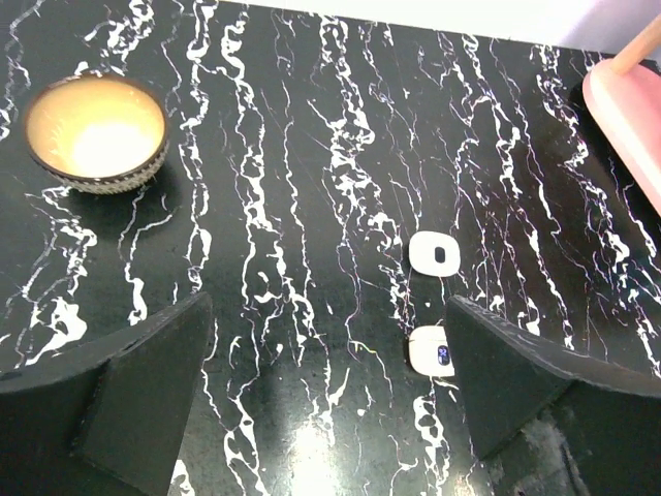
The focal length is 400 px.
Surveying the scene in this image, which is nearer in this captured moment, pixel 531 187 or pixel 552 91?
pixel 531 187

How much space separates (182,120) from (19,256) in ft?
0.656

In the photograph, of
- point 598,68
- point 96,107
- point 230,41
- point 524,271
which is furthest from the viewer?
point 598,68

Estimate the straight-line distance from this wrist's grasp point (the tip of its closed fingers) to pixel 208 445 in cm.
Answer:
23.2

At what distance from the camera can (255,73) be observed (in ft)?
1.561

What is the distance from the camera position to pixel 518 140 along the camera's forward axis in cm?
53.7

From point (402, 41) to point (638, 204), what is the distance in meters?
0.395

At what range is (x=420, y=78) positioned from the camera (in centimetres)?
54.0

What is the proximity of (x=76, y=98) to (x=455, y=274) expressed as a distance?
15.68 inches

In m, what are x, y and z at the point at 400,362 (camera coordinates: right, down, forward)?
(0.064, 0.103, 0.377)

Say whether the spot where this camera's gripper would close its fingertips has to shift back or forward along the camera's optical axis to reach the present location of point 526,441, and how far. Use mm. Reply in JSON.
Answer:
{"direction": "back", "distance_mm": 61}

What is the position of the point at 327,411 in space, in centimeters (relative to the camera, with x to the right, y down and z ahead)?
(-0.4, 13.7, 34.5)

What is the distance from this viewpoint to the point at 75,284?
338 mm

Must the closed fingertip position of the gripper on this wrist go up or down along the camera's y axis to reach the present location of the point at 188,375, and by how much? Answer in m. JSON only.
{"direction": "down", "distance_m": 0.020}

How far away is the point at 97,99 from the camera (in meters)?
0.355

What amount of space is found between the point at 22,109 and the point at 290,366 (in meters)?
0.360

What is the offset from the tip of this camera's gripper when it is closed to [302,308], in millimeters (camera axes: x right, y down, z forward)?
(-26, 33, 226)

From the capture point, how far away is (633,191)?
0.551m

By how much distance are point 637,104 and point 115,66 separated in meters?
0.697

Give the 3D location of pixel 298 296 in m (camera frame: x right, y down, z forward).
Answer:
(-0.031, 0.042, 0.380)

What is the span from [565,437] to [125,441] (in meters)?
0.091

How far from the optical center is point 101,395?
0.260ft

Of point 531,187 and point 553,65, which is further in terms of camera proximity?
point 553,65

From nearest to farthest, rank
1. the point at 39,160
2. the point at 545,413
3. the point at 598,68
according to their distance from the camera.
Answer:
1. the point at 545,413
2. the point at 39,160
3. the point at 598,68

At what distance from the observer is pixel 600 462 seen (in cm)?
6.5

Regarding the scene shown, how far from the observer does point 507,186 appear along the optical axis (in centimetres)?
49.8
